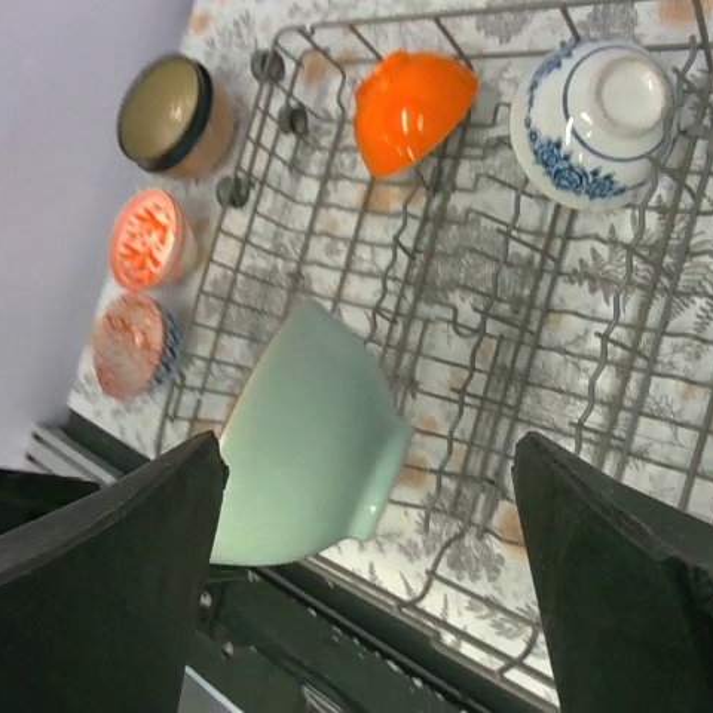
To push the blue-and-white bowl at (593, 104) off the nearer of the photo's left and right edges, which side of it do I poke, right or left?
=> Left.
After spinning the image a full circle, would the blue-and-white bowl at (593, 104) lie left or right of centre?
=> Right.
